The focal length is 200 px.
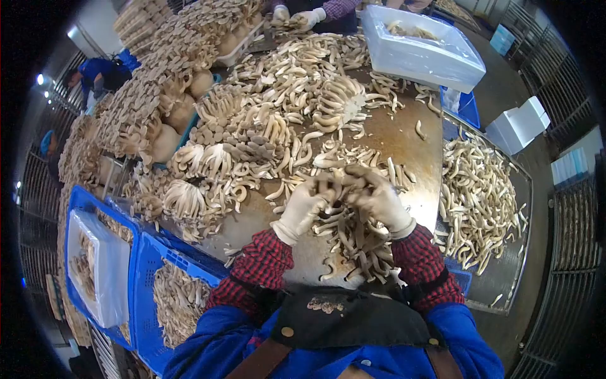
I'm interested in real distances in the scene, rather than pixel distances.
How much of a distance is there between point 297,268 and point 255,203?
0.226m

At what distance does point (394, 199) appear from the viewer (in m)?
0.324

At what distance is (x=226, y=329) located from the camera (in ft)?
0.666

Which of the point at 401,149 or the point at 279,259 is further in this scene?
the point at 401,149

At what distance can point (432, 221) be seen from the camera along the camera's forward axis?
496 mm

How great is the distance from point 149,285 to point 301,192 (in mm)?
683

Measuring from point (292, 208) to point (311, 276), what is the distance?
9.63 inches

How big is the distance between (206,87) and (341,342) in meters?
0.856

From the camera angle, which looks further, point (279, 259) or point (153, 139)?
point (153, 139)

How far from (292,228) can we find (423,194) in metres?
0.417

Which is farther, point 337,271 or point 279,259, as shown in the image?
point 337,271

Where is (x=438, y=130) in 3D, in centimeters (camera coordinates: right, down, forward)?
(46.5, -24.7, 56.7)

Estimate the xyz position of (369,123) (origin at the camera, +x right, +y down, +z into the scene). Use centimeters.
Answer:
(19.5, -24.8, 59.1)

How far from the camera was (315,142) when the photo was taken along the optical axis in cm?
59.0

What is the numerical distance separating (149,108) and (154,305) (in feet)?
2.313

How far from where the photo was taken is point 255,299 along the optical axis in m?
0.314

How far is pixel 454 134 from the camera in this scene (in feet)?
2.290

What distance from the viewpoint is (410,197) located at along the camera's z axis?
51.8 centimetres

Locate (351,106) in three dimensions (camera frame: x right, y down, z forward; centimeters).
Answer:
(12.0, -27.5, 52.6)

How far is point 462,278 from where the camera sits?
34.17 inches

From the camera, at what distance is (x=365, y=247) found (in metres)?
0.476
